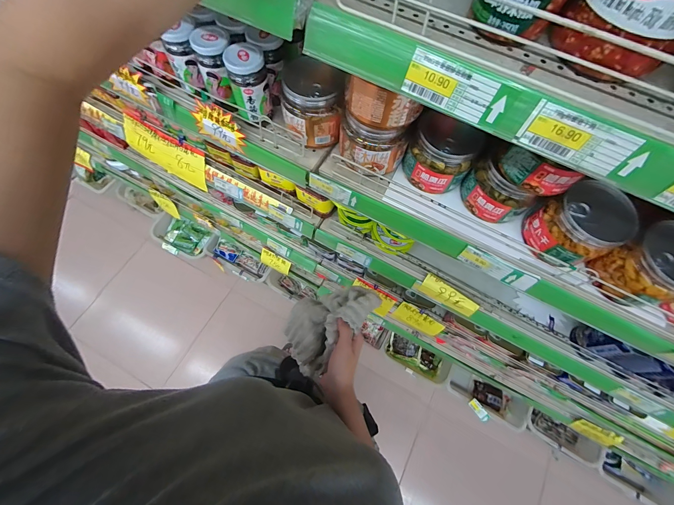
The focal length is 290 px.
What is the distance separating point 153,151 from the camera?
2.550 ft

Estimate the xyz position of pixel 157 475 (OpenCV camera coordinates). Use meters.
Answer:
(-0.109, 0.135, 0.176)

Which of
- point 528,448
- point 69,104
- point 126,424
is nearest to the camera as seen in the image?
point 126,424

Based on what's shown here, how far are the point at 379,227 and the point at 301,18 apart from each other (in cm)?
42.4

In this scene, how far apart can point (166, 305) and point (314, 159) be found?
1.451 m

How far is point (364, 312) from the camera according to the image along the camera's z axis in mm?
460

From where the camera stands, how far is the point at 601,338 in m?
0.562

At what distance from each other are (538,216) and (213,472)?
490 millimetres

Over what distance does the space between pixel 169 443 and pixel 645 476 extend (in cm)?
182.6

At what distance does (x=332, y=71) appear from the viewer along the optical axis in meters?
0.487

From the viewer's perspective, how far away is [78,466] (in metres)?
0.158

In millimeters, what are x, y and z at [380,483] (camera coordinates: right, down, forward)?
(41, 220, 276)

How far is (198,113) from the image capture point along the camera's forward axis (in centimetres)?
51.1

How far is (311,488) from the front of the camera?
0.220 m

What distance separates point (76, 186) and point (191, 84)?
4.230 ft

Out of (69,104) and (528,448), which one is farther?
(528,448)

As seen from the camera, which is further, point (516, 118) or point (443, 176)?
point (443, 176)

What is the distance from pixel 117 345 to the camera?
1.480 meters

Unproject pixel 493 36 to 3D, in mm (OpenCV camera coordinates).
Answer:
(136, -188, 252)

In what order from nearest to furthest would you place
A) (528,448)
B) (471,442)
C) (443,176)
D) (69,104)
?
(69,104) → (443,176) → (528,448) → (471,442)

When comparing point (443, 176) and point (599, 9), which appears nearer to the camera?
point (599, 9)

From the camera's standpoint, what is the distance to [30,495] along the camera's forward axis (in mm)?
139

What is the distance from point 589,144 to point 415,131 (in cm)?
24.0
